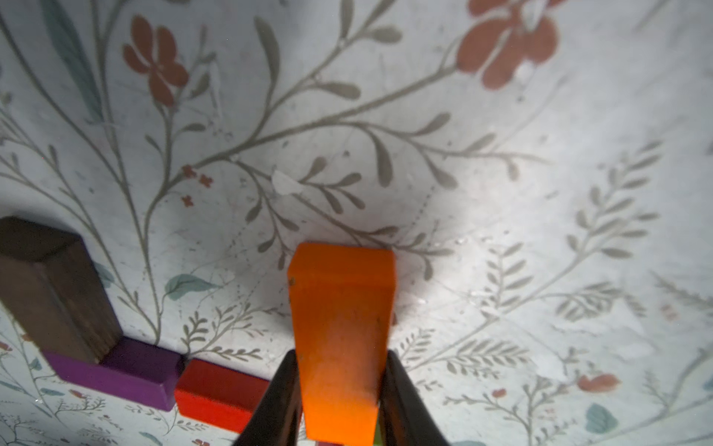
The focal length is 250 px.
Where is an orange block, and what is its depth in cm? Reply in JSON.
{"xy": [342, 281], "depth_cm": 6.7}
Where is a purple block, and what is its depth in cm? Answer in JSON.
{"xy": [137, 374], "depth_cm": 11.5}
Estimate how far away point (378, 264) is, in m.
0.070
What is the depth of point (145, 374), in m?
0.116
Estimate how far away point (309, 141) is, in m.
0.062
